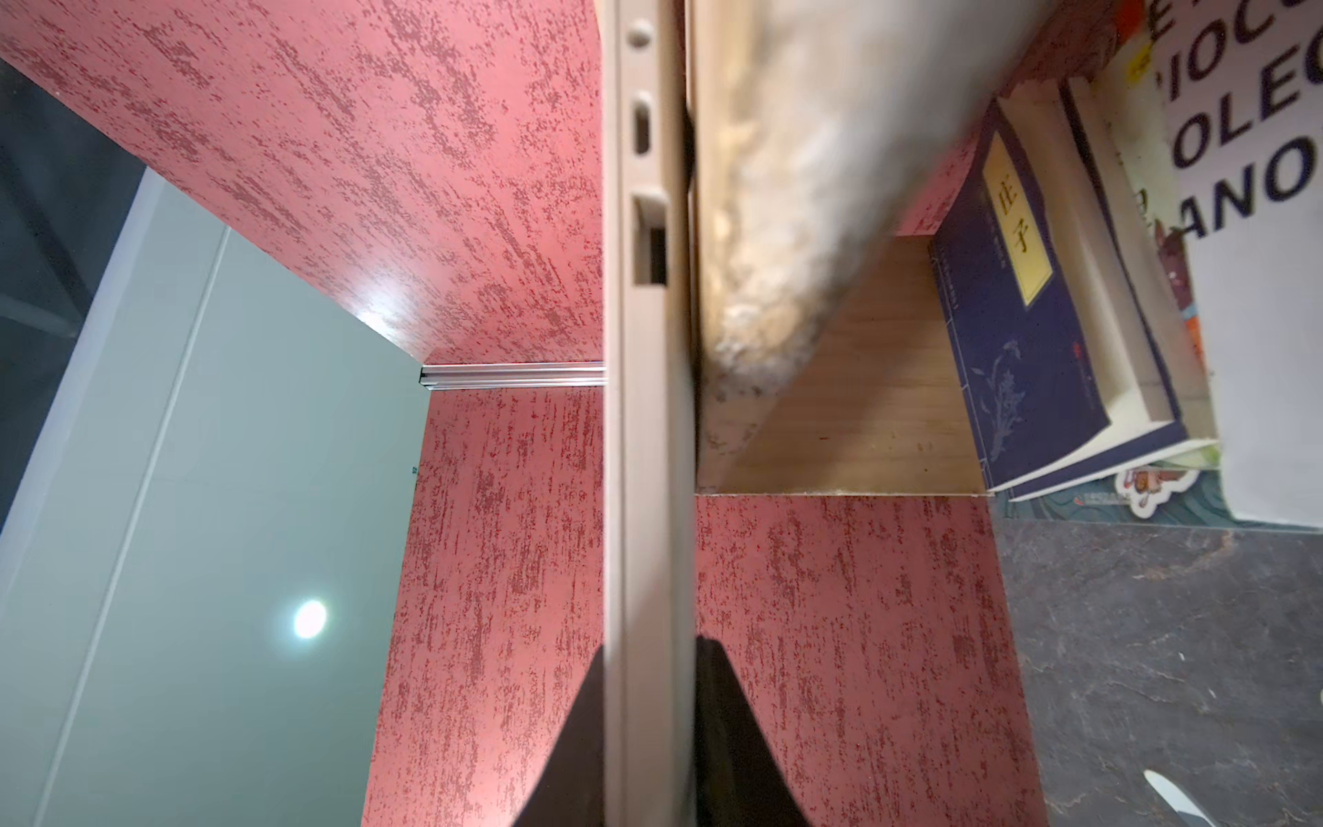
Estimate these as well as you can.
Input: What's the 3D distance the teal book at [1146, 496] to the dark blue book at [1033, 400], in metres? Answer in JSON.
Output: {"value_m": 0.060}
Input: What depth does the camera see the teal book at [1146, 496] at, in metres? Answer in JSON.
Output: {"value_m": 0.215}
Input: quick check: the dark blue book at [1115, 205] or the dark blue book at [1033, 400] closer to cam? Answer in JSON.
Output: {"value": "dark blue book at [1115, 205]"}
